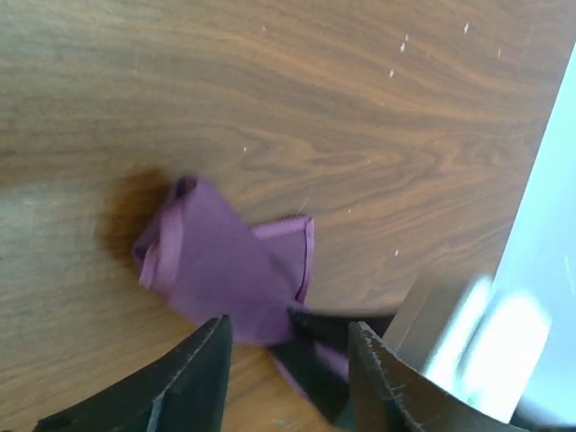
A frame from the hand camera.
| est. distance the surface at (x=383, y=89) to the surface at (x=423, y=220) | 6.5 inches |
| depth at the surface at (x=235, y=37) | 8.8 inches |
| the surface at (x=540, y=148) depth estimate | 27.6 inches |
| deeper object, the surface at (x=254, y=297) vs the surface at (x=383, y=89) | the surface at (x=383, y=89) |
